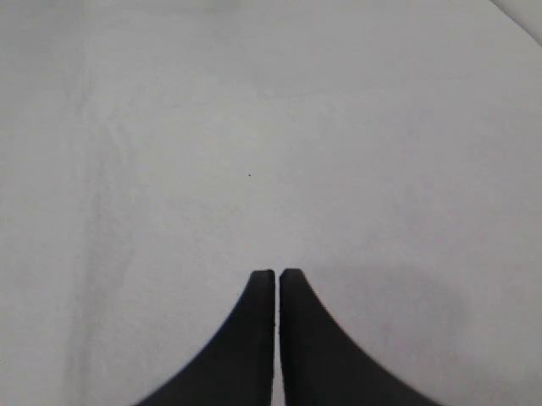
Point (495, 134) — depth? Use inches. about 12.4 inches
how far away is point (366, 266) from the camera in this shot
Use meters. about 0.234 meters
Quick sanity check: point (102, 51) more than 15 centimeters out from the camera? yes
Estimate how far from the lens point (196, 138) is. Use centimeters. about 29.1 centimeters
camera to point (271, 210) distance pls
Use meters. about 0.255 meters
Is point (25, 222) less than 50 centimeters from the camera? yes
